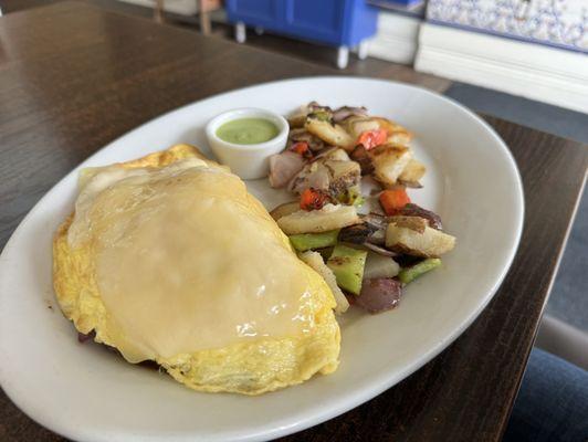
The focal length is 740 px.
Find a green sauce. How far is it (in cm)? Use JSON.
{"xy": [248, 130], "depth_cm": 60.8}
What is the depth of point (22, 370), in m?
0.384
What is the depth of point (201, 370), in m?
0.395
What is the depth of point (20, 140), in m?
0.597
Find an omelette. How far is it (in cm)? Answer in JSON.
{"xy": [192, 277], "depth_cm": 39.9}
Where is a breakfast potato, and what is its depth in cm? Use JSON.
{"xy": [318, 219], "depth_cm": 48.5}
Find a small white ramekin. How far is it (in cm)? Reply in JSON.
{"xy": [248, 153], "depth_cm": 57.8}
